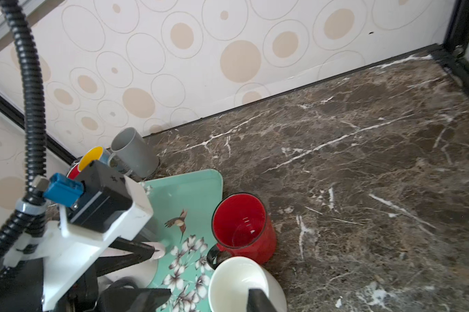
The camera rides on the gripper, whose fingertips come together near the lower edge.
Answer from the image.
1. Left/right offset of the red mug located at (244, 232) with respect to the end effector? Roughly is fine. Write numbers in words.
Right eight centimetres
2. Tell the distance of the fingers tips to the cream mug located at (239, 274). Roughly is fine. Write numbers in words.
Twenty-four centimetres
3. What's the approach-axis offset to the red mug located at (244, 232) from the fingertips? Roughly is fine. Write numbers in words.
Twenty-seven centimetres
